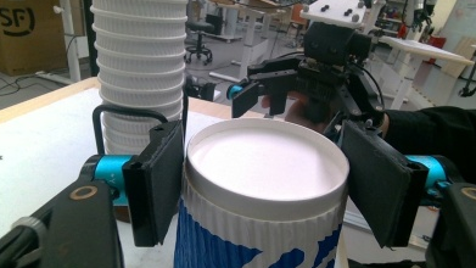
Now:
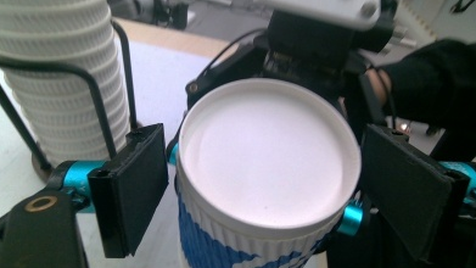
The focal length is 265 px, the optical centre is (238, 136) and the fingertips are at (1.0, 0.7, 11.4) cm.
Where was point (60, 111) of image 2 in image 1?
[136, 147]
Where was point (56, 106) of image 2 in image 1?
[135, 143]
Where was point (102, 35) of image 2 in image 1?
[177, 94]
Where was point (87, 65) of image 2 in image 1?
[163, 113]
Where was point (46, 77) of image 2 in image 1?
[136, 119]
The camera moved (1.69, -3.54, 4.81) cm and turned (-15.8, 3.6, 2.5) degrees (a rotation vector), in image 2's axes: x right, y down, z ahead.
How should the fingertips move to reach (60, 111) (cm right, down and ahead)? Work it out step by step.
Same point in image 1: (136, 147)
Lens distortion: small
With the camera's turn undone = (136, 147) rotated by (15.8, -3.6, -2.5) degrees = (112, 77)
Disparity in x = 112 - 60 = 52 px
Pixels from centre = 112 - 238 = -126 px
Depth = (focal length * move right - pixels from centre * move ahead) / disparity = (265 * 1.69 - (-126) * 4.81) / 52 = (447.85 - (-606.06)) / 52 = 1053.91 / 52 = 20.3 cm
Right of the camera = (x - centre x) * depth / focal length = (60 - 238) * 20.3 / 265 = -13.6 cm
Down from the camera = (y - centre y) * depth / focal length = (111 - 136) * 20.3 / 265 = -1.9 cm
From the fingertips = (right, down, depth) - fingertips = (-13.6, -1.9, 20.3) - (1.0, 0.7, 11.4) = (-14.6, -2.6, 8.9) cm
Would closing now pinch that exact spot? no
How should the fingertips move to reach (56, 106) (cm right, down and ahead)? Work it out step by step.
Same point in image 1: (135, 143)
Lens distortion: small
With the camera's turn undone = (135, 143) rotated by (15.8, -3.6, -2.5) degrees = (111, 73)
Disparity in x = 111 - 56 = 55 px
Pixels from centre = 111 - 238 = -127 px
Depth = (focal length * move right - pixels from centre * move ahead) / disparity = (265 * 1.69 - (-127) * 4.81) / 55 = (447.85 - (-610.87)) / 55 = 1058.72 / 55 = 19.2 cm
Right of the camera = (x - centre x) * depth / focal length = (56 - 238) * 19.2 / 265 = -13.2 cm
Down from the camera = (y - centre y) * depth / focal length = (106 - 136) * 19.2 / 265 = -2.2 cm
From the fingertips = (right, down, depth) - fingertips = (-13.2, -2.2, 19.2) - (1.0, 0.7, 11.4) = (-14.2, -2.9, 7.8) cm
Would closing now pinch that exact spot? no
